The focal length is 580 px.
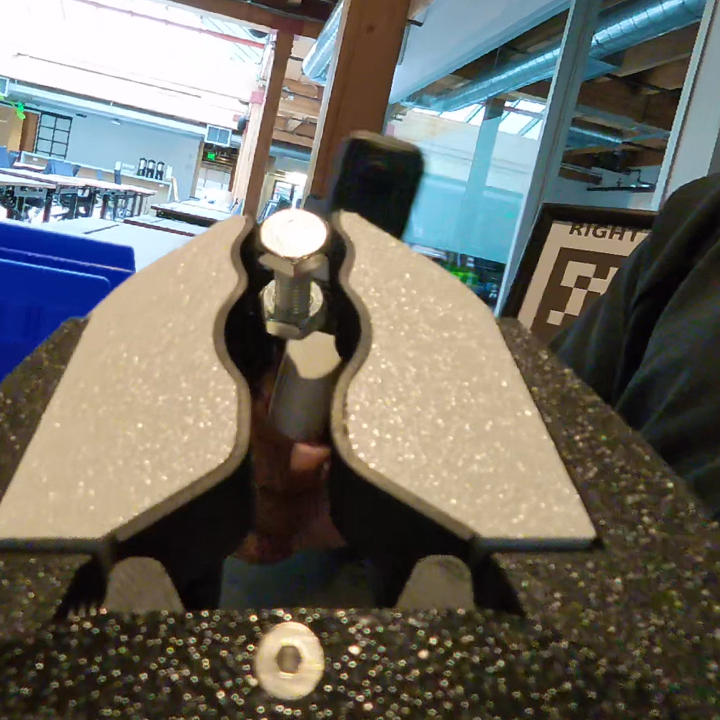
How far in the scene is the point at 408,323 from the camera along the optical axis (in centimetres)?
9.7

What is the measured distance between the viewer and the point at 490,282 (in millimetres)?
4671

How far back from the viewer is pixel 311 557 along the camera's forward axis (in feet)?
1.02

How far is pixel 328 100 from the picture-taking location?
1710mm

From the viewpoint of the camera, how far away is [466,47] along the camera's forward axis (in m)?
4.15

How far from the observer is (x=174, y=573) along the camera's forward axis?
0.239ft

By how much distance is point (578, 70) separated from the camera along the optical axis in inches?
123.06

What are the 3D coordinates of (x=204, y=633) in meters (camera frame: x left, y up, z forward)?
(0.015, -0.024, 0.055)

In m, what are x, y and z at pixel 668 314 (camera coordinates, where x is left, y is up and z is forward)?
(-0.172, 0.031, 0.351)

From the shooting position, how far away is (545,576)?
6.8cm

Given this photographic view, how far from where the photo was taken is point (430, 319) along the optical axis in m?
0.10

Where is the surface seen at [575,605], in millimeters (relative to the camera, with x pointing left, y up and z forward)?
(-21, -24, 66)
